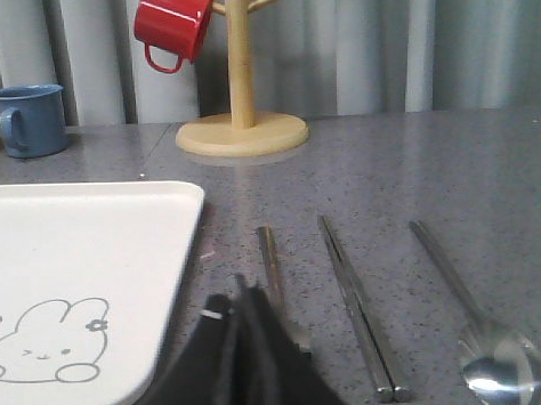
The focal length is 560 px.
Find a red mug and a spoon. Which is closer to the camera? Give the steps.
Red mug: pixel (172, 23), depth ≈ 57.2 cm
Spoon: pixel (489, 348), depth ≈ 26.6 cm
Comparison: 26.6 < 57.2
Closer: spoon
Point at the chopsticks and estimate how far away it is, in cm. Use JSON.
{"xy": [360, 302], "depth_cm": 30.8}
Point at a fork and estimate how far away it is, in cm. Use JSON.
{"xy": [274, 275], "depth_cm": 34.2}
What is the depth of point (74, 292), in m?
0.34
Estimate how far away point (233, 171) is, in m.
0.53
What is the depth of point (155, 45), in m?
0.60
